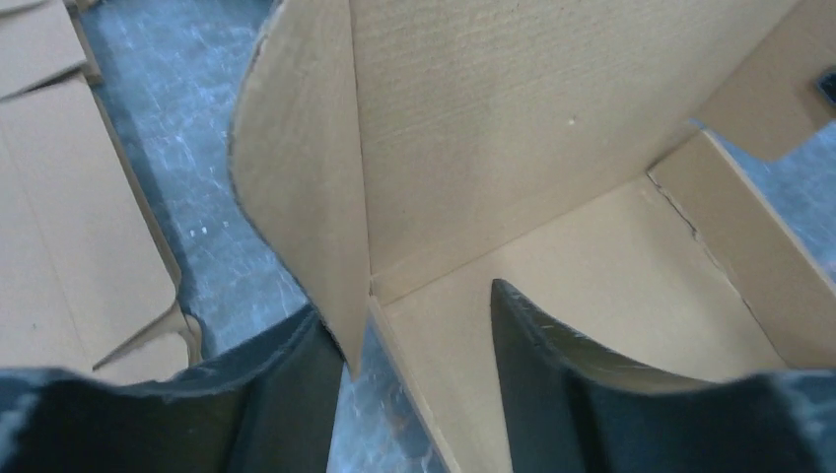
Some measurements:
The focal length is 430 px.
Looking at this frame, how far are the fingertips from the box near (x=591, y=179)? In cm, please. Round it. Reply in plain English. Distance from the fingertips to the box near (x=591, y=179): 18 cm.
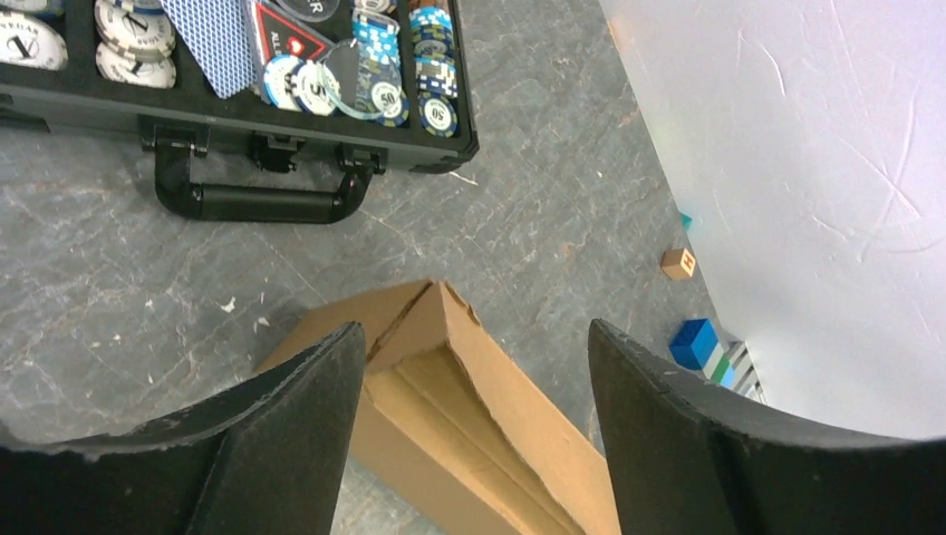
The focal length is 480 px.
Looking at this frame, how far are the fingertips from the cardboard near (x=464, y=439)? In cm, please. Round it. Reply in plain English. Distance from the fingertips to the cardboard near (x=464, y=439): 7 cm.
